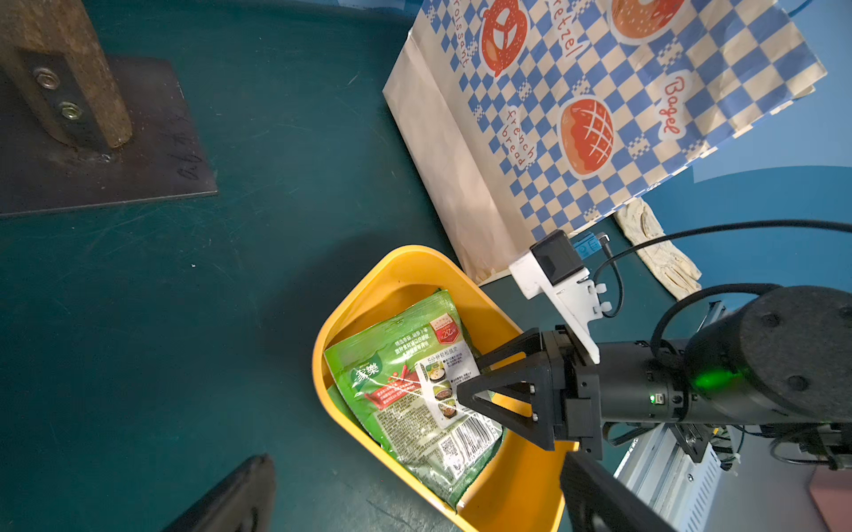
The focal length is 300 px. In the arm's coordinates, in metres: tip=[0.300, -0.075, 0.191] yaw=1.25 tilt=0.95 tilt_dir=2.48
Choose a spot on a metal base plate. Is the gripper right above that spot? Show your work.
Metal base plate: at (84, 178)
Where the gripper would land: (330, 429)
Offset right in the image ≈ -0.203 m
Offset up in the image ≈ 0.167 m
Image right, in the arm's axes = (cos(yaw), sin(yaw)) = (cos(1.25), sin(1.25)) = (0.315, 0.949)
Image up, in the arm's axes = (-sin(yaw), cos(yaw)) = (-0.949, 0.315)
Move = offset right × image right + offset up × image up = -0.203 × (0.315, 0.949) + 0.167 × (-0.949, 0.315) = (-0.222, -0.140) m
New position = tip + move = (0.300, -0.075) + (-0.222, -0.140) = (0.078, -0.215) m
Distance to move = √((-0.222)² + (-0.140)²) = 0.262 m
Lined up (within 0.02 m)? 0.262 ≥ 0.02, so no
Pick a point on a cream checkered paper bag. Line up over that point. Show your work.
Cream checkered paper bag: at (554, 102)
Where the gripper would land: (330, 429)
Offset right in the image ≈ 0.128 m
Offset up in the image ≈ 0.231 m
Image right, in the arm's axes = (cos(yaw), sin(yaw)) = (cos(1.25), sin(1.25)) = (0.315, 0.949)
Image up, in the arm's axes = (-sin(yaw), cos(yaw)) = (-0.949, 0.315)
Move = offset right × image right + offset up × image up = 0.128 × (0.315, 0.949) + 0.231 × (-0.949, 0.315) = (-0.179, 0.194) m
New position = tip + move = (0.300, -0.075) + (-0.179, 0.194) = (0.121, 0.119) m
Distance to move = √((-0.179)² + 0.194²) = 0.264 m
Already lined up (within 0.02 m)? 0.264 ≥ 0.02, so no
